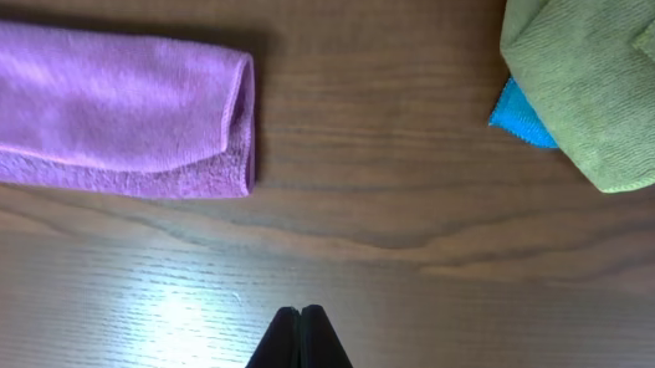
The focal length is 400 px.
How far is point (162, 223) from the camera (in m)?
0.269
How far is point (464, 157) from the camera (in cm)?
24.7
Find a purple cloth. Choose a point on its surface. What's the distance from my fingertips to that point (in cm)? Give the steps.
Where the fingertips would meet: pixel (296, 339), depth ≈ 9.5 cm
Purple cloth: pixel (45, 106), depth ≈ 25.8 cm
Forward = object depth − fingertip depth = 25.8 − 9.5 = 16.3 cm
Right of the fingertips ≈ -16.2 cm
Down from the fingertips ≈ -8.9 cm
Distance = √(forward² + right² + down²) = √(16.3² + (-16.2)² + (-8.9)²) = 24.6 cm
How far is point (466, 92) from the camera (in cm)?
24.3
